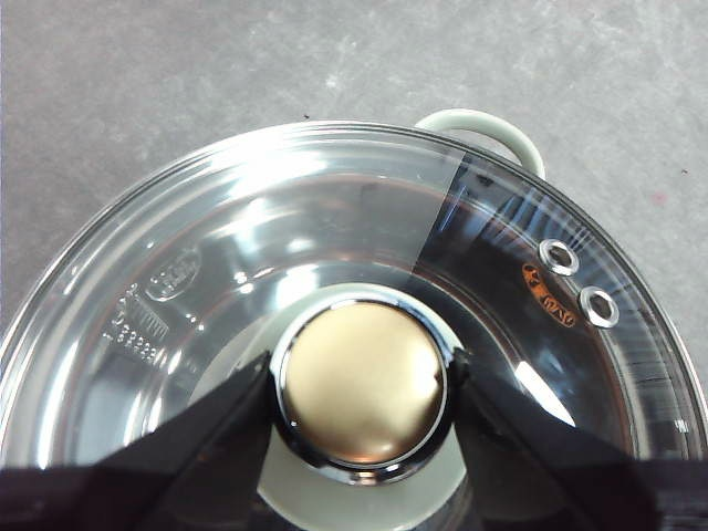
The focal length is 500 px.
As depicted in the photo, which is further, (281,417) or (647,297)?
(647,297)

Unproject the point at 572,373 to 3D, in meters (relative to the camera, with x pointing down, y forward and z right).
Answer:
(0.045, 0.211, 0.088)

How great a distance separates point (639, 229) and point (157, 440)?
36.9 centimetres

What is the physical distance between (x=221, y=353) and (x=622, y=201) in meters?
0.305

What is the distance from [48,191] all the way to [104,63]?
0.118 metres

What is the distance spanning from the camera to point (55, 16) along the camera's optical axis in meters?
0.412

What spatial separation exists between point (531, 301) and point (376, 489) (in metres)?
0.124

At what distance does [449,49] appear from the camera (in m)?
0.422

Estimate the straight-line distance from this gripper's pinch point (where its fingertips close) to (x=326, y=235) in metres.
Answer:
0.112

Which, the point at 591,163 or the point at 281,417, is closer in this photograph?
the point at 281,417

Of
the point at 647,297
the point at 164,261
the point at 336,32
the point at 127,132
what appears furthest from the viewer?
the point at 336,32

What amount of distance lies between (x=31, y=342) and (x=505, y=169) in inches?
7.57

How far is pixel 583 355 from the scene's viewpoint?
0.206 metres

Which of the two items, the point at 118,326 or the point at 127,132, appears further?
the point at 127,132

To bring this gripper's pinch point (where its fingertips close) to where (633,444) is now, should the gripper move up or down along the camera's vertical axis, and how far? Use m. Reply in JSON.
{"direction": "down", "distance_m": 0.039}

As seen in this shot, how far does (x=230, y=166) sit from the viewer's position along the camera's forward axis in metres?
0.213

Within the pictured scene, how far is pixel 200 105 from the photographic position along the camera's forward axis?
1.256 ft

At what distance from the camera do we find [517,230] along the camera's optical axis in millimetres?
215

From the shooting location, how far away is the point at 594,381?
0.202 meters

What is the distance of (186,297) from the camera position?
22.0cm

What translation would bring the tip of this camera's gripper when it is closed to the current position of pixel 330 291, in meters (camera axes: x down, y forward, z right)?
(-0.020, 0.006, -0.009)

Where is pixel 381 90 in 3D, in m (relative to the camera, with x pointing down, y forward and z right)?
(-0.140, 0.400, 0.015)

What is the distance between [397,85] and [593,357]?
278 millimetres

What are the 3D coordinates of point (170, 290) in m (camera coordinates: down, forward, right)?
(0.010, 0.214, -0.081)

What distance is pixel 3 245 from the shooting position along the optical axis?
33.0 cm

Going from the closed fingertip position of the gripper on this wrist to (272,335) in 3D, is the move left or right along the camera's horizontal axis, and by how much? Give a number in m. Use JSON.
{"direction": "left", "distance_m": 0.025}

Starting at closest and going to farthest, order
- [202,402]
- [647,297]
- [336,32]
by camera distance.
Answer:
[202,402], [647,297], [336,32]
